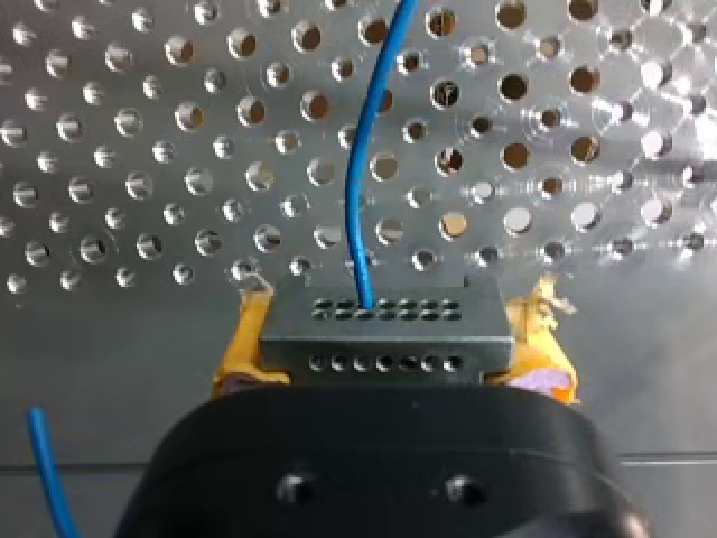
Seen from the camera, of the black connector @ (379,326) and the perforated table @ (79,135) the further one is the perforated table.
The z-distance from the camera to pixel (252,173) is 22 cm.
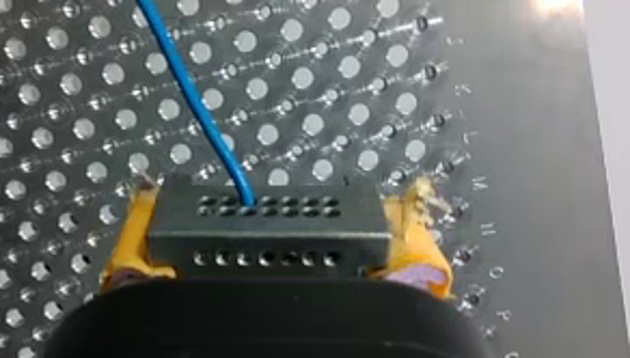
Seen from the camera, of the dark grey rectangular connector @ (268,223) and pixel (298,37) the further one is pixel (298,37).
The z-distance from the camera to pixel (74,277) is 30 cm.
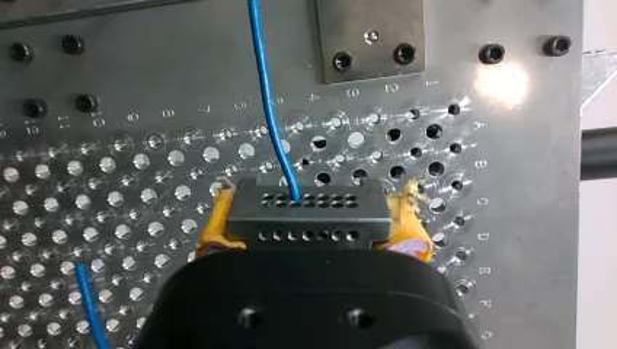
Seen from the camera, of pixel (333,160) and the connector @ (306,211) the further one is pixel (333,160).
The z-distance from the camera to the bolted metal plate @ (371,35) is 22 cm.
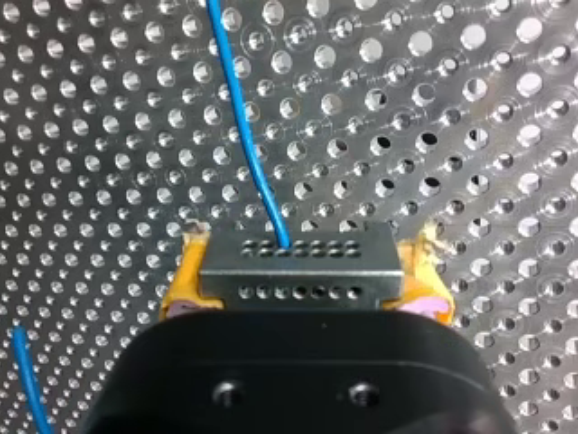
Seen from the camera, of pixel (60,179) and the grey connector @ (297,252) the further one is pixel (60,179).
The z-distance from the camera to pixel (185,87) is 26 cm.
